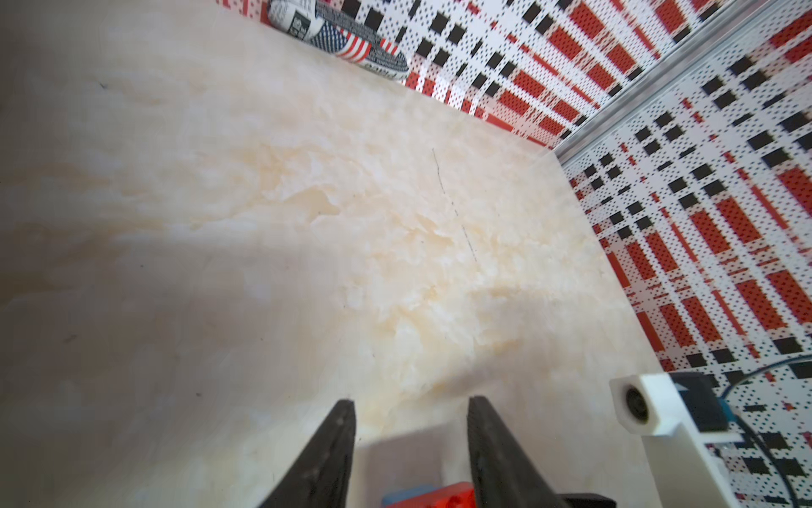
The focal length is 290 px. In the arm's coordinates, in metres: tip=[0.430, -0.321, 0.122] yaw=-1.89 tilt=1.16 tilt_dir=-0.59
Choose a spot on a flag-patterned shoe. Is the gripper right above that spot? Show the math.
Flag-patterned shoe: pixel (338, 35)
Where the gripper would land: (318, 434)
Gap right in the image ≈ -0.056 m, after correcting for the viewing angle (in raw pixels, the point is right of the landing spot)
Gap up in the image ≈ 0.339 m
Image right, in the arm's axes = (cos(yaw), sin(yaw)) = (cos(-1.89), sin(-1.89)) = (-0.314, -0.949)
Image up, in the arm's axes = (-sin(yaw), cos(yaw)) = (0.949, -0.314)
Move = gap right * image right + gap up * image up = -0.056 * (-0.314, -0.949) + 0.339 * (0.949, -0.314) = (0.339, -0.053) m
Target = tip + move = (0.430, -0.321) + (0.339, -0.053) = (0.769, -0.374) m
Length of the move = sqrt(0.339^2 + (-0.053)^2) = 0.343 m
Lined up (within 0.02 m)? 0.343 >= 0.02, so no
